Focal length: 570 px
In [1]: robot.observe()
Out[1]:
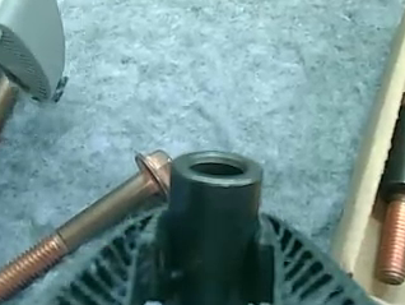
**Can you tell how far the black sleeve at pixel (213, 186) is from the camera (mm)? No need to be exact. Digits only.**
110

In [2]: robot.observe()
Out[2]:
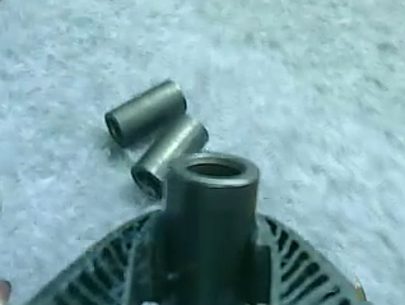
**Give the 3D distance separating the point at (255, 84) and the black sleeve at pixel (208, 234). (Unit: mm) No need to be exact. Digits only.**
183

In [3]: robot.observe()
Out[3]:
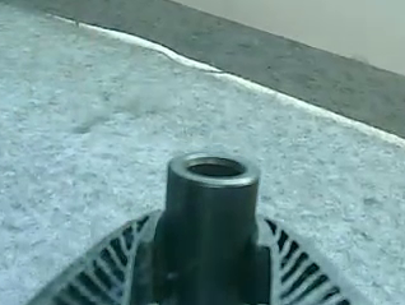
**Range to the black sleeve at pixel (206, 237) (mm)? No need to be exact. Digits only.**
113

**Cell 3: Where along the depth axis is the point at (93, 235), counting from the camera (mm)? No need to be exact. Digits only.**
309

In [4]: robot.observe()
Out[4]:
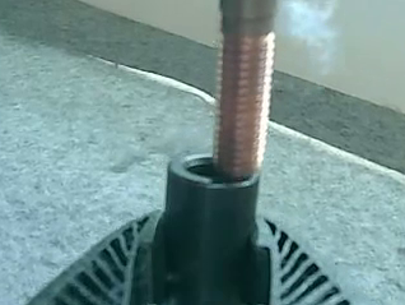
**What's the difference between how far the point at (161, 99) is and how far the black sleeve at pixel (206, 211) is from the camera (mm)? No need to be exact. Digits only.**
374

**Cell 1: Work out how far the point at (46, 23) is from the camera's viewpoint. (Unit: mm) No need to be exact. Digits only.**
180

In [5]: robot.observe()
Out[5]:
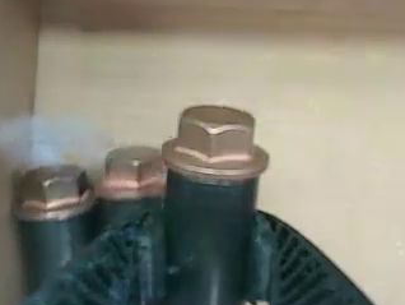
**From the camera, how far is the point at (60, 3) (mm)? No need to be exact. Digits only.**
151

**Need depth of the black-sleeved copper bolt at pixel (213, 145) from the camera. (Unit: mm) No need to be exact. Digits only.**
111

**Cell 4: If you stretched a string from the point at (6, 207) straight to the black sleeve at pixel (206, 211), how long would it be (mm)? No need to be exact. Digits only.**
270

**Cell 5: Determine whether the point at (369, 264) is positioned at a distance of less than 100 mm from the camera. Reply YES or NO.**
NO

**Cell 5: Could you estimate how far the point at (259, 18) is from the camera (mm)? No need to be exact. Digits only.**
149

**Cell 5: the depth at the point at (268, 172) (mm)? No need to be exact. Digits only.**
155

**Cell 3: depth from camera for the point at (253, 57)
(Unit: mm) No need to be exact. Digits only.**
488

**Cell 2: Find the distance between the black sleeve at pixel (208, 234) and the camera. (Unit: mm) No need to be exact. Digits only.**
113

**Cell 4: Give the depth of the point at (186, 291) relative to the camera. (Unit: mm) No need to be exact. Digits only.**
122

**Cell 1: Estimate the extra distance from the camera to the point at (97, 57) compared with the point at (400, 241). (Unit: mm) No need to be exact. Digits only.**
58

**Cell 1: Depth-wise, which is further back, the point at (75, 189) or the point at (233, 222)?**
point at (75, 189)

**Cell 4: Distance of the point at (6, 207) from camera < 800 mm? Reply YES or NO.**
YES

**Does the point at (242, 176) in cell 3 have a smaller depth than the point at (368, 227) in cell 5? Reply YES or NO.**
YES

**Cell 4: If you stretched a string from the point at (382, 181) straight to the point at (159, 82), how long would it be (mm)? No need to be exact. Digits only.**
222

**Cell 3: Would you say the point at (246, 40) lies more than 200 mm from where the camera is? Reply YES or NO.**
YES

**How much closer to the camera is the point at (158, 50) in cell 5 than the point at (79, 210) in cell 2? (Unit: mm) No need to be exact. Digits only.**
87

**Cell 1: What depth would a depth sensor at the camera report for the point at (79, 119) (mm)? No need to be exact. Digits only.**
232

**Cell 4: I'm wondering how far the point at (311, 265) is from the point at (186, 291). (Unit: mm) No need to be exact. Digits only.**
29

